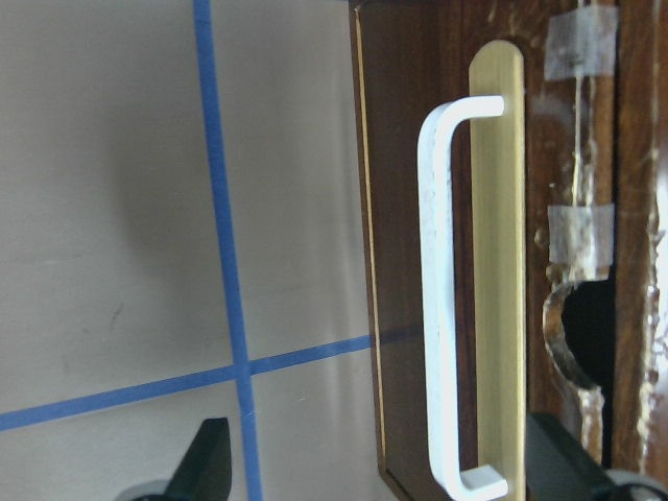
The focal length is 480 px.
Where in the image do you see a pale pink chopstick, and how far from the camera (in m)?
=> Pale pink chopstick not visible
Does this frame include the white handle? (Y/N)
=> Y
